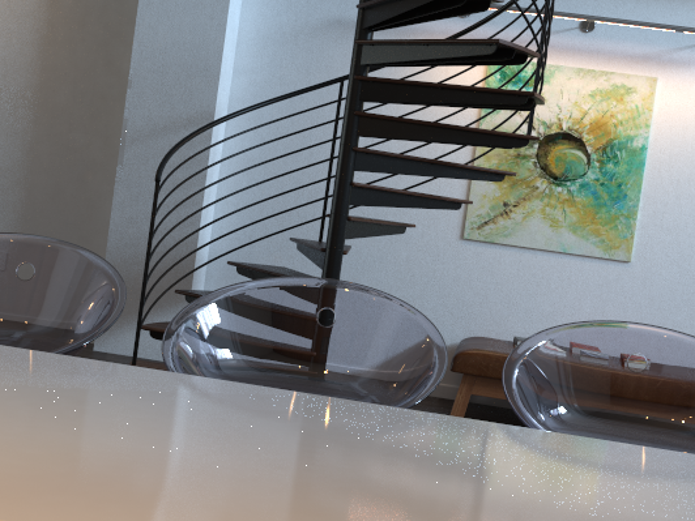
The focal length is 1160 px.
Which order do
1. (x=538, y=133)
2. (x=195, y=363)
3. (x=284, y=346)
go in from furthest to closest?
(x=538, y=133) > (x=284, y=346) > (x=195, y=363)

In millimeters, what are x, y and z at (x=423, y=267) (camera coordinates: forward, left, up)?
(7635, -505, -43)

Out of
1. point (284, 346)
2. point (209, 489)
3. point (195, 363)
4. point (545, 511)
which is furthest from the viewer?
point (284, 346)

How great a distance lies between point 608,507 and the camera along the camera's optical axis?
1361 mm

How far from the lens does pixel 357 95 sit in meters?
6.14

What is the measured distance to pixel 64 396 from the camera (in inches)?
62.7

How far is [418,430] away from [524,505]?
1.29ft

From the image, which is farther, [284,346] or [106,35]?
[106,35]

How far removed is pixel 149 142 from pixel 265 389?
5.90m

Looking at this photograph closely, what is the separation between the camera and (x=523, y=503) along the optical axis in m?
1.32

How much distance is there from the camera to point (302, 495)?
4.04 ft

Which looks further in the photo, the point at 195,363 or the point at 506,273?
the point at 506,273

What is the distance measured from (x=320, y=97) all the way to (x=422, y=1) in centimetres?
234

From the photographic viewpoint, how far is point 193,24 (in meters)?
7.51

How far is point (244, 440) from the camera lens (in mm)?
1463

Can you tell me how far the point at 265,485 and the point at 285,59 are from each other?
6.67 metres

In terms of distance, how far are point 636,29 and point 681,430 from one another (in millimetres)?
5600

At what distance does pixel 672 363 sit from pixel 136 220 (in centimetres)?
570

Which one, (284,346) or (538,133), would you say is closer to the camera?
(284,346)

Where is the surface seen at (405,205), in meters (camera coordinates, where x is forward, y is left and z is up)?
(6.52, -0.33, 0.31)

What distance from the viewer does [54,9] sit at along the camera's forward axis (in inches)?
313

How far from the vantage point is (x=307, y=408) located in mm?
1752

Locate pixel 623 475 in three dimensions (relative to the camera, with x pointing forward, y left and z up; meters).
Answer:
(1.56, -0.37, -0.29)
